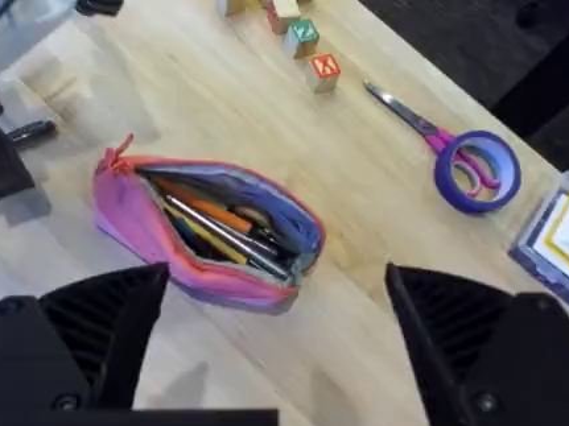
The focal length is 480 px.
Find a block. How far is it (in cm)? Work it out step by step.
Position in the image: (324, 67)
Opposite edges: (323, 54), (323, 91)
Size in the image = 91 - 54 = 37 px
Actual size: about 4.2 cm
Distance = focal length * actual size / size in the image = 480 * 4.2 / 37 = 54.5 cm
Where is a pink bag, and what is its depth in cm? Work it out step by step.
Position in the image: (130, 215)
Opposite edges: (99, 163), (302, 276)
Size in the image = sqrt((302 - 99)^2 + (276 - 163)^2) = 232 px
Actual size: about 21.4 cm
Distance = focal length * actual size / size in the image = 480 * 21.4 / 232 = 44.3 cm
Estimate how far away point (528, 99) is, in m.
1.464
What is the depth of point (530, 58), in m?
1.937
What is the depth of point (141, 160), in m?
0.413
